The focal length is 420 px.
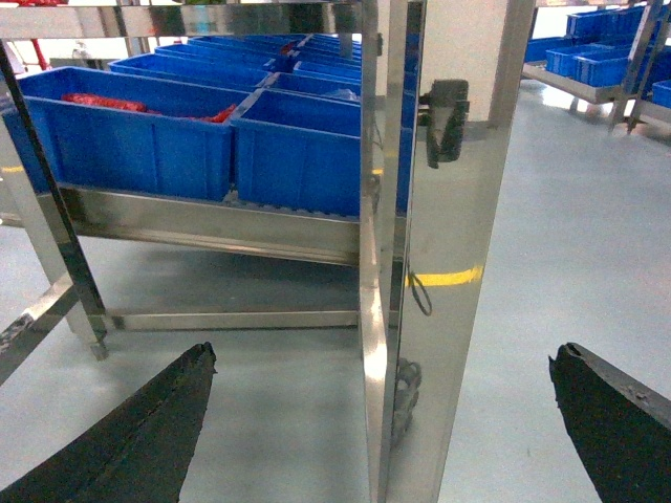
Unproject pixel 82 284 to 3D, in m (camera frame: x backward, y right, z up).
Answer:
(-0.817, -0.510, -0.048)

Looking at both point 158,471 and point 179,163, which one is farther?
point 179,163

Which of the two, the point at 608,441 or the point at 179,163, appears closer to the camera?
the point at 608,441

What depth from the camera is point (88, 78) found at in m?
1.044

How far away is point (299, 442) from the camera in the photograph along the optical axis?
2.408 feet

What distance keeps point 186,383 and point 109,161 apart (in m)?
0.889

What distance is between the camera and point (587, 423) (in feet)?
0.284

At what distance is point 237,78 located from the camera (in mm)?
1439

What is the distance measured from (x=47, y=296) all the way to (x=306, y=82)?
105.5 centimetres

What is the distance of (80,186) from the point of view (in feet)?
2.726

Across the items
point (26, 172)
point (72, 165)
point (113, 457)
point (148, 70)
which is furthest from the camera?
point (148, 70)

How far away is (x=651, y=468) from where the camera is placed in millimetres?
72

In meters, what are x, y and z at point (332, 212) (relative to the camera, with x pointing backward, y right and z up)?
(-0.915, -0.021, 0.105)

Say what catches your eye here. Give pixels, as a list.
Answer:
- mirror-bright rack post (420,261)

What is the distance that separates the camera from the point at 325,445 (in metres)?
0.730

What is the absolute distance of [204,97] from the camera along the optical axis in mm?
1074

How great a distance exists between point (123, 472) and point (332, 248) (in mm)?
825

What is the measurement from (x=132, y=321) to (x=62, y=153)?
37.2 centimetres
